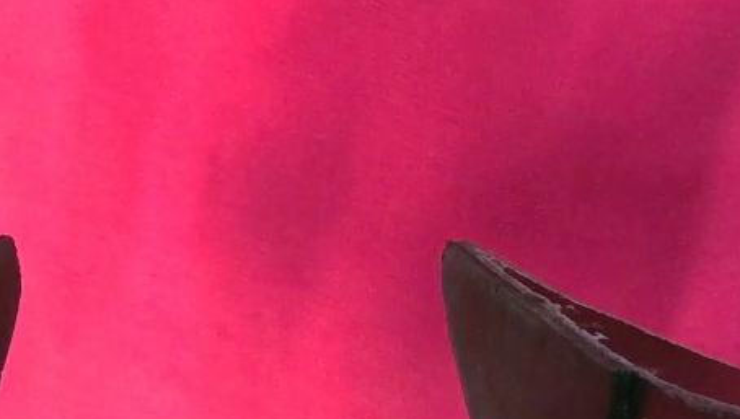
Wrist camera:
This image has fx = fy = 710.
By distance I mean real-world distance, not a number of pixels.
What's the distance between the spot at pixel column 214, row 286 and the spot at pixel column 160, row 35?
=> 6.8 cm
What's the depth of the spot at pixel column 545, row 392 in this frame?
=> 10.8 cm
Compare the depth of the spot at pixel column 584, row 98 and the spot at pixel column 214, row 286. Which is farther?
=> the spot at pixel column 214, row 286
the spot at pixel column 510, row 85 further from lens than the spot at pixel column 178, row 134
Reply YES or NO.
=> NO
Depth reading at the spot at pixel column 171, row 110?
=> 17.9 cm
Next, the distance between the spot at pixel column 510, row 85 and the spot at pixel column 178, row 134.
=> 8.4 cm
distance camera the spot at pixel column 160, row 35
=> 17.6 cm
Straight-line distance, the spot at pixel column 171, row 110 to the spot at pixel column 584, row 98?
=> 9.9 cm
